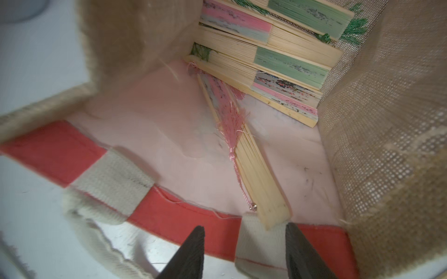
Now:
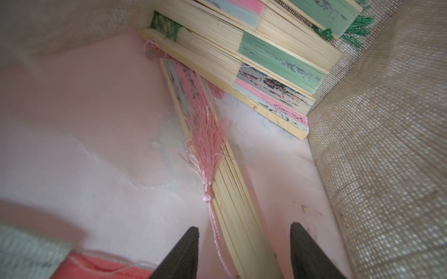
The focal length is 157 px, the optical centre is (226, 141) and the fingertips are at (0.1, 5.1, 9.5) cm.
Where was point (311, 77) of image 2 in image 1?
[316, 74]
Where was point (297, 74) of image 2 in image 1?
[304, 74]
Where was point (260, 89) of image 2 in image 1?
[273, 89]
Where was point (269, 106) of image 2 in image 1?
[281, 101]
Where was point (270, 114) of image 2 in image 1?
[282, 107]
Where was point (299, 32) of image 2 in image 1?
[302, 40]
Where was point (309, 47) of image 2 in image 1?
[312, 50]
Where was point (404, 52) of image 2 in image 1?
[388, 41]
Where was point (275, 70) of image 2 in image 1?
[285, 72]
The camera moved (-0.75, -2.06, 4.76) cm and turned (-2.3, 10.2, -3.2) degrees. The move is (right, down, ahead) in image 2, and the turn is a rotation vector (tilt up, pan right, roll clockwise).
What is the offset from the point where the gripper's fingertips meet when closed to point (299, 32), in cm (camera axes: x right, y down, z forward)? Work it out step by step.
Match in image 1: (302, 40)
Lens distortion: small
Corrected for the turn = (302, 40) rotated by (2.3, -10.2, 3.2) degrees = (277, 42)
Disparity in x = 277 - 299 = -22 px
Pixels from centre = 277 - 226 = 51 px
Depth = (focal length · move right - pixels from centre · move ahead) / disparity = (157 · (-0.75) - 51 · 4.76) / (-22) = (-117.75 - 242.76) / (-22) = -360.51 / (-22) = 16.4 cm
Right of the camera ≈ 7.6 cm
Down from the camera ≈ -10.7 cm
Offset = (right, down, depth) - fingertips = (7.6, -10.7, 16.4) - (0.1, 5.1, 9.5) = (7.5, -15.8, 6.9) cm
If I closed now, would that point be between the fingertips? no
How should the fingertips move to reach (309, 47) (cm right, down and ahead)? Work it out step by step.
Match in image 1: (312, 50)
Lens distortion: small
Corrected for the turn = (312, 50) rotated by (2.3, -10.2, 3.2) degrees = (285, 53)
Disparity in x = 285 - 309 = -24 px
Pixels from centre = 285 - 226 = 59 px
Depth = (focal length · move right - pixels from centre · move ahead) / disparity = (157 · (-0.75) - 59 · 4.76) / (-24) = (-117.75 - 280.84) / (-24) = -398.59 / (-24) = 16.6 cm
Right of the camera ≈ 8.9 cm
Down from the camera ≈ -9.3 cm
Offset = (right, down, depth) - fingertips = (8.9, -9.3, 16.6) - (0.1, 5.1, 9.5) = (8.8, -14.4, 7.1) cm
If I closed now, would that point be between the fingertips? no
